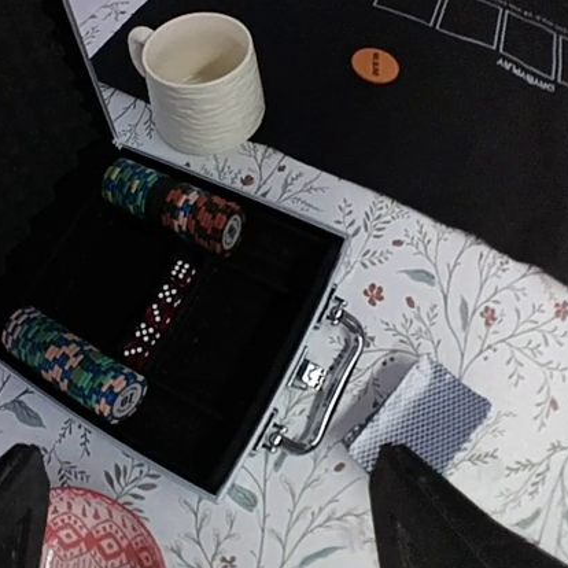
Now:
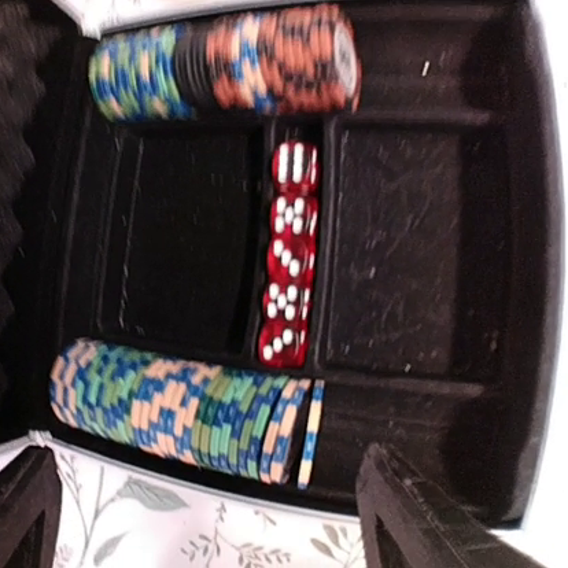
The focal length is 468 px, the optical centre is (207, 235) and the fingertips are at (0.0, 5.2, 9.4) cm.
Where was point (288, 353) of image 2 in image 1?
[136, 357]
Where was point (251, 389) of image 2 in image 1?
[110, 363]
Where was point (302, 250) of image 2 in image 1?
[165, 313]
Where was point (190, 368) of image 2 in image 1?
[84, 342]
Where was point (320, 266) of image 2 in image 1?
[171, 325]
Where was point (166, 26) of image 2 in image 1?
[156, 171]
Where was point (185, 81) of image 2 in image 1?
[150, 204]
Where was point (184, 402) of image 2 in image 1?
[76, 355]
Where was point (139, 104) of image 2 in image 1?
[122, 202]
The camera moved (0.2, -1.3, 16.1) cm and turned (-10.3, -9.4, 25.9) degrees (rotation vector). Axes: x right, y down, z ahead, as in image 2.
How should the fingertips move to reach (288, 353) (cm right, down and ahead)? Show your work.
Match in image 1: (136, 357)
Lens distortion: small
Without the rotation = (136, 357) rotated by (10.3, 9.4, -25.9) degrees = (252, 274)
Shift in y = 274 − 353 = -79 px
Pixels from centre = 274 − 235 = 39 px
Depth = (focal length × move down − pixels from centre × move ahead) / shift = (468 × (-1.3) − 39 × 16.1) / (-79) = (-608.4 − 627.9) / (-79) = -1236.3 / (-79) = 15.6 cm
Right of the camera ≈ 2.8 cm
Down from the camera ≈ 4.1 cm
Offset = (right, down, depth) − fingertips = (2.8, 4.1, 15.6) − (0.0, 5.2, 9.4) = (2.8, -1.1, 6.2) cm
If I closed now, would that point be between the fingertips? no
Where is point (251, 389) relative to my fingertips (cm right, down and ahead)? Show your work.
Match in image 1: (110, 363)
Lens distortion: small
Without the rotation = (110, 363) rotated by (10.3, 9.4, -25.9) degrees = (232, 289)
Shift in y = 289 − 389 = -100 px
Pixels from centre = 289 − 235 = 54 px
Depth = (focal length × move down − pixels from centre × move ahead) / shift = (468 × (-1.3) − 54 × 16.1) / (-100) = (-608.4 − 869.4) / (-100) = -1477.8 / (-100) = 14.8 cm
Right of the camera ≈ 1.4 cm
Down from the camera ≈ 5.1 cm
Offset = (right, down, depth) − fingertips = (1.4, 5.1, 14.8) − (0.0, 5.2, 9.4) = (1.4, -0.1, 5.4) cm
If I closed now, would that point be between the fingertips? no
